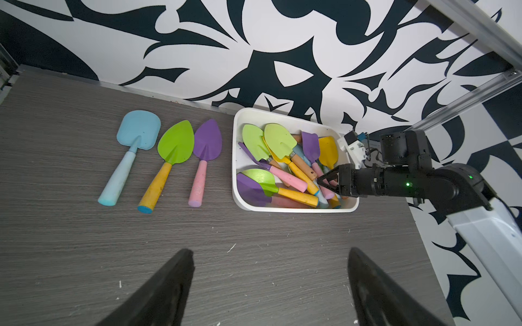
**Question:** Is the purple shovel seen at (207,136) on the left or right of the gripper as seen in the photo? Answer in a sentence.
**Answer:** Horizontally, the purple shovel seen at (207,136) is offset from the gripper to the left.

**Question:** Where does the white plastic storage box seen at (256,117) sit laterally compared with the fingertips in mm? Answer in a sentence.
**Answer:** Measured sideways from the fingers, the position of the white plastic storage box seen at (256,117) is 25 millimetres to the left.

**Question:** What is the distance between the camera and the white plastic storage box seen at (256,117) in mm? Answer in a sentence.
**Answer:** From where the picture was taken, the white plastic storage box seen at (256,117) is about 486 millimetres away.

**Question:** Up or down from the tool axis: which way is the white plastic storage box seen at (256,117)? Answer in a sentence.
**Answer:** For pointing at the white plastic storage box seen at (256,117), the required vertical shift in the gripper's frame is down.

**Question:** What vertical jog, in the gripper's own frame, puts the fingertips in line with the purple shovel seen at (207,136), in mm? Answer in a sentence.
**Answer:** The up/down offset of the purple shovel seen at (207,136) from the tool axis, in the gripper frame, is 77 millimetres down.

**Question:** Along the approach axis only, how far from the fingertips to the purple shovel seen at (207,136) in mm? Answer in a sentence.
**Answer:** Projected onto the approach axis, the distance from the fingertips to the purple shovel seen at (207,136) comes to 373 millimetres.

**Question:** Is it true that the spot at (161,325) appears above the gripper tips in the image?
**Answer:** No.

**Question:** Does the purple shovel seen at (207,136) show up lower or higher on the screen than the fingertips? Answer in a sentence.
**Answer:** The purple shovel seen at (207,136) is higher in the shot.

